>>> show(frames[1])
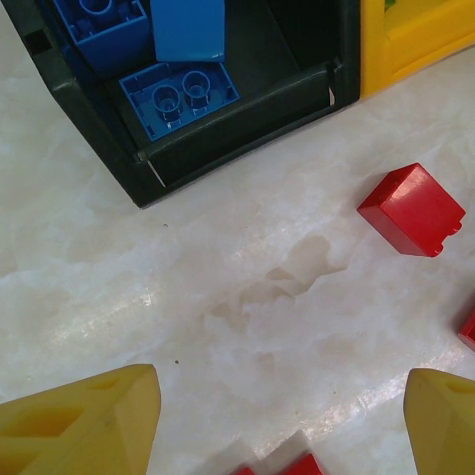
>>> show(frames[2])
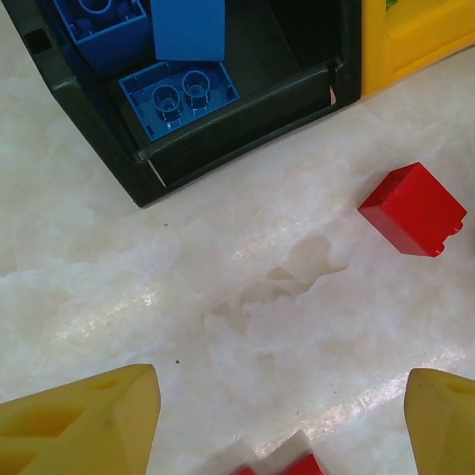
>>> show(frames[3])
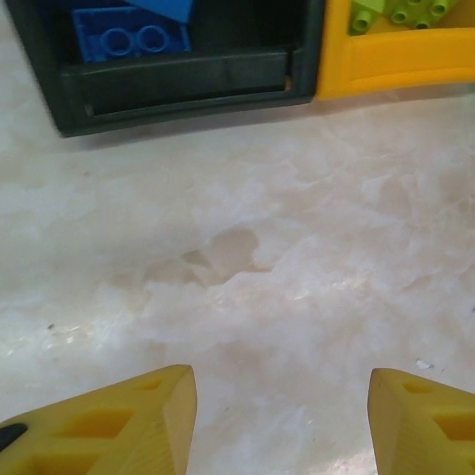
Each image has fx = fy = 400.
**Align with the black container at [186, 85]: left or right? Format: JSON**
{"value": "left"}

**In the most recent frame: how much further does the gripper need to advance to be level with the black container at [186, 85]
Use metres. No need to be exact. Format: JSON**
{"value_m": 0.12}

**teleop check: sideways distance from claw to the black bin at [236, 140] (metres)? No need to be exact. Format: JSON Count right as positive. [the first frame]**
{"right_m": -0.02}

